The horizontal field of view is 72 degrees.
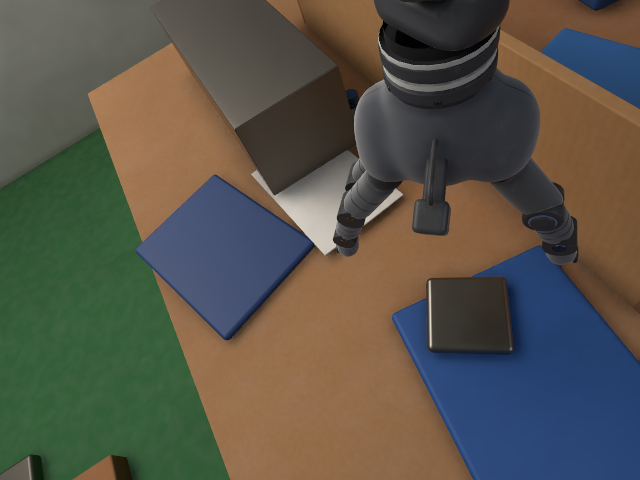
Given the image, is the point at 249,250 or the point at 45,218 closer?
the point at 249,250

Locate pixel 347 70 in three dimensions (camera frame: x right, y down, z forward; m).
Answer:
(0.050, -0.305, 0.792)

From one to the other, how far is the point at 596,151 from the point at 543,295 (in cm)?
17.4

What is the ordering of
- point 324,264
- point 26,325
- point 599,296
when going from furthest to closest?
point 26,325, point 324,264, point 599,296

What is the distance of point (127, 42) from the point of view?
6.667ft

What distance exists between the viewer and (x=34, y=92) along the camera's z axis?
1.99 meters

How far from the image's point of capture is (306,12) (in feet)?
2.79

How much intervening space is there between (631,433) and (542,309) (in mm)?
135

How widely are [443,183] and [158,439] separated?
1.37 meters

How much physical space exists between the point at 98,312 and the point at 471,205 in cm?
150.2

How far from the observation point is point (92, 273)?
5.725 ft

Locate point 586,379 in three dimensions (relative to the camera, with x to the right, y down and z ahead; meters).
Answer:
(0.265, 0.139, 0.438)

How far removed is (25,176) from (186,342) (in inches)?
83.12

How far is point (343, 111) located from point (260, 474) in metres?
0.48

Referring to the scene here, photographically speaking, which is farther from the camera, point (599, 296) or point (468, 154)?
point (599, 296)

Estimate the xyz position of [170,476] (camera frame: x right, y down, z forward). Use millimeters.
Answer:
(-429, 678, 1262)

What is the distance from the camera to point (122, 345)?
1534 millimetres

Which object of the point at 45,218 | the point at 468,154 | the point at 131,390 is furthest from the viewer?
the point at 45,218

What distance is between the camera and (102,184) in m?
2.01

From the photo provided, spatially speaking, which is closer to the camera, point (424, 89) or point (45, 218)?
point (424, 89)

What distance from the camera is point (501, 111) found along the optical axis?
9.37 inches

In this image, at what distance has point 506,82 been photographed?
24.0 centimetres

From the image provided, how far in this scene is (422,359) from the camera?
19.30 inches
